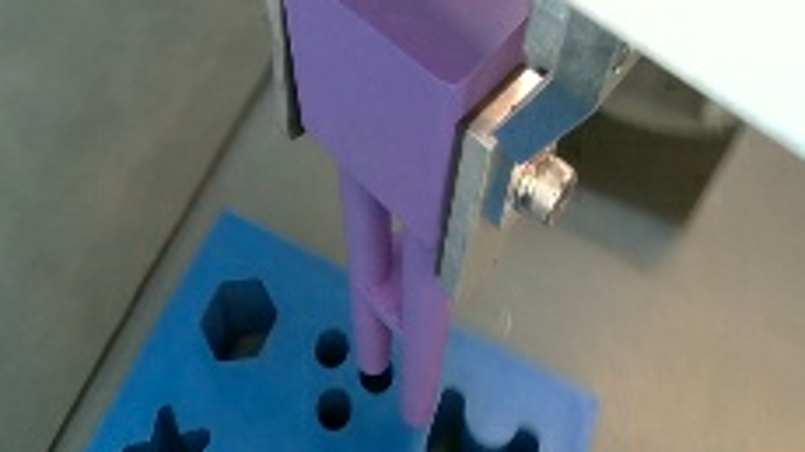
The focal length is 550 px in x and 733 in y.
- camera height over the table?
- 31.1 cm.
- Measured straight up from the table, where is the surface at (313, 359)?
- 4.9 cm.
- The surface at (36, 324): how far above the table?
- 3.6 cm.
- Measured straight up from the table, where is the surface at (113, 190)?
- 3.9 cm.
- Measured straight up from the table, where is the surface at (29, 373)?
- 2.7 cm.
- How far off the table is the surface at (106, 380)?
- 0.0 cm.
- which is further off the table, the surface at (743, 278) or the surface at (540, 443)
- The surface at (540, 443).
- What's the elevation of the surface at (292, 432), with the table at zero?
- 4.9 cm.
